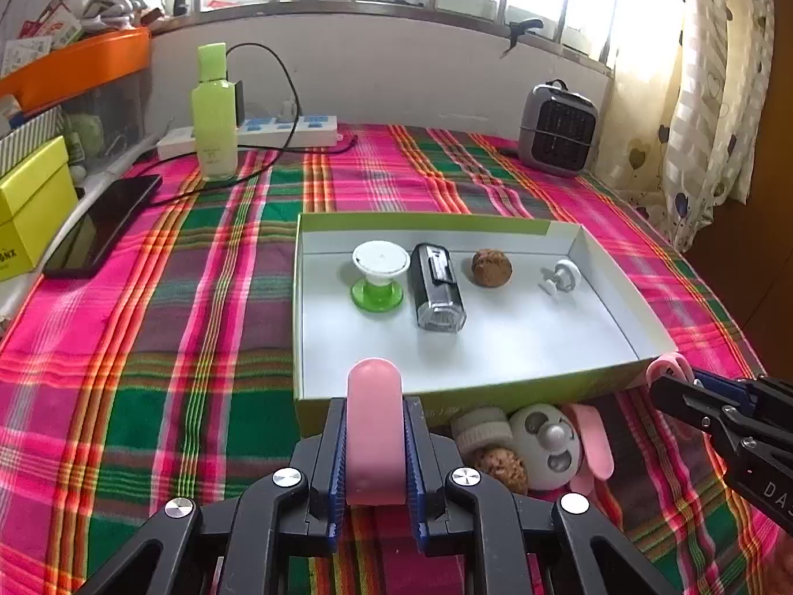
In an upside-down mirrored copy of this picture, flipped only top to bottom, which half holds the pink clip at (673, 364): right or left? -> right
Leave the rightmost of the two items and take the other. Which one gets taken, the pale green bottle at (215, 96) or the pink clip? -> the pale green bottle
A list sorted from nearest to farthest from the camera puts the pale green bottle at (215, 96) before the pink clip. Is that order correct or wrong? -> wrong
Does the pale green bottle at (215, 96) come before or after the image centre in a left-to-right scan? -> before
